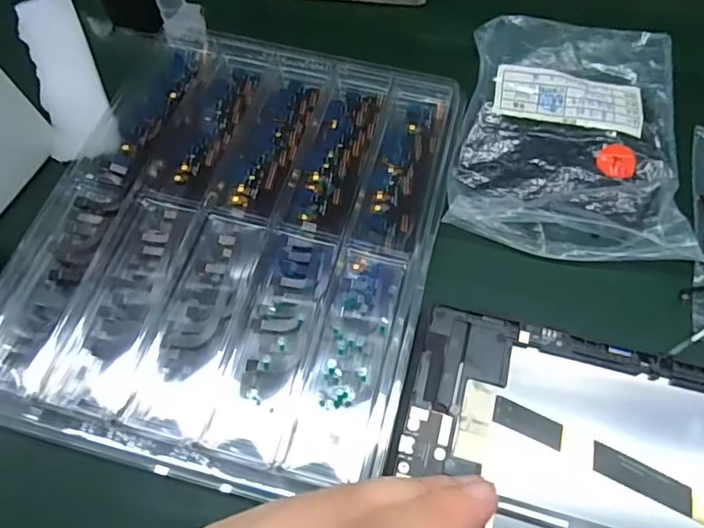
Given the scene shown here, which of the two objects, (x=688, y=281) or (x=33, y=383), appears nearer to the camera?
(x=33, y=383)

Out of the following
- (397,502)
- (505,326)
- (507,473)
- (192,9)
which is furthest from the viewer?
(192,9)

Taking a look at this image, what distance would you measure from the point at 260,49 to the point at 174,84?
0.212ft

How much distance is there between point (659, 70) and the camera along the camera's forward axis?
34.4 cm

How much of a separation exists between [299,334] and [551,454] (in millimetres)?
138

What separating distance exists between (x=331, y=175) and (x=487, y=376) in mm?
153

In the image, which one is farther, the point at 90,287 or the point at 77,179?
the point at 77,179

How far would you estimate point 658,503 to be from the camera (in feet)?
0.76

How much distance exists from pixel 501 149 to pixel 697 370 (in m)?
0.17

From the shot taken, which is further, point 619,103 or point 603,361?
point 619,103

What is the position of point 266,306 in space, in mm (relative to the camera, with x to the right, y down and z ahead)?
(-46, 23, 289)

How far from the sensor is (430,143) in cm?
34.7

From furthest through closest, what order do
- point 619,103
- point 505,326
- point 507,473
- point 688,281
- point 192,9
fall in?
1. point 192,9
2. point 619,103
3. point 688,281
4. point 505,326
5. point 507,473

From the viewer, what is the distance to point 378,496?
144mm

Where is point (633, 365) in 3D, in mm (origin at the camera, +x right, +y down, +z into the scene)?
(143, 51, 260)

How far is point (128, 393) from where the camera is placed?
272 mm

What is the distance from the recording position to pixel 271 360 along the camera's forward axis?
0.915 feet

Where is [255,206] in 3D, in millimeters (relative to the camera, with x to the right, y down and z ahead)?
(-58, -35, 319)

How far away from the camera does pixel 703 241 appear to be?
312mm

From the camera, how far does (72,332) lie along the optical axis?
11.29 inches

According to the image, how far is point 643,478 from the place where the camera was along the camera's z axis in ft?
0.78

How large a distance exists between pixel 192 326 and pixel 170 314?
0.54 inches

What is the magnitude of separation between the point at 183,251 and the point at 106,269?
0.137 feet
